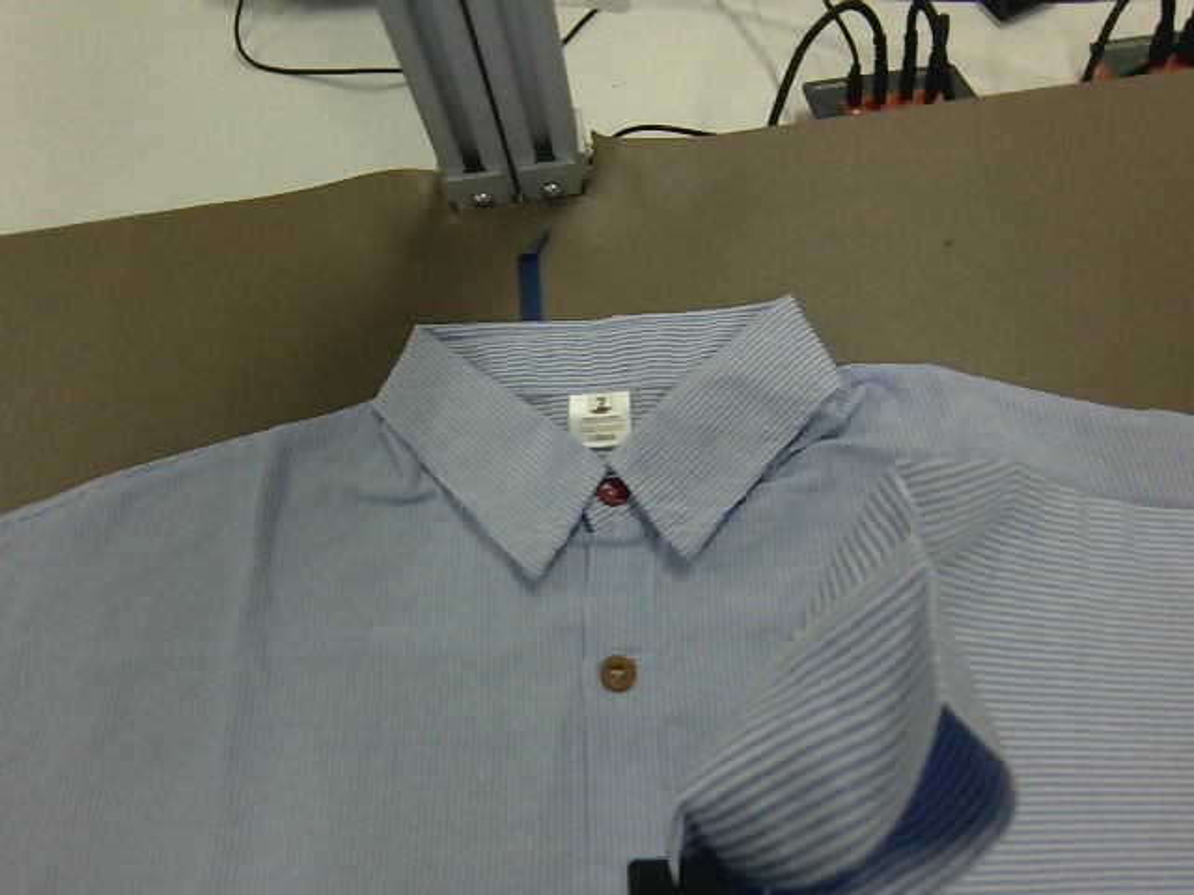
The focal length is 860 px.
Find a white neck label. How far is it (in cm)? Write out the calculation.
Position in the image: (599, 416)
Edges: (568, 420), (631, 420)
Size in pixels = 631 - 568 = 63 px
Real size ≈ 2.6 cm
Distance from the camera = focal length · real size / size in pixels = 860 · 2.6 / 63 = 35.5 cm
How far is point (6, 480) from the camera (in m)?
0.375
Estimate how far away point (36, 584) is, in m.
0.352
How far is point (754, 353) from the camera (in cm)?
35.4
